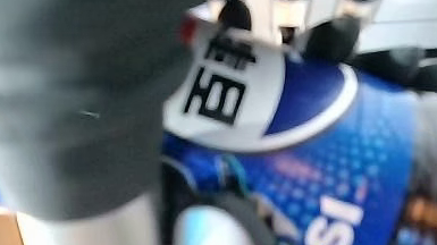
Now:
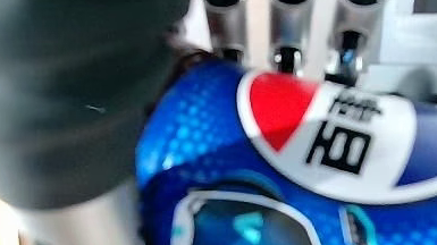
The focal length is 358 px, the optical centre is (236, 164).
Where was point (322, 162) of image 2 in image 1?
moved
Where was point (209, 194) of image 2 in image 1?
moved
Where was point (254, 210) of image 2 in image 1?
moved
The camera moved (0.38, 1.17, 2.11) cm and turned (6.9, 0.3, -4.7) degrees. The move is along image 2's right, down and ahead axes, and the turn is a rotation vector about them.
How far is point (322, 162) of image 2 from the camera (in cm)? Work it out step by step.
In image 1: it moved, so can't triangulate
Depth ≈ 8.7 cm
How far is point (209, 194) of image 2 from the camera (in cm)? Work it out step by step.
In image 1: it moved, so can't triangulate
Depth ≈ 9.1 cm
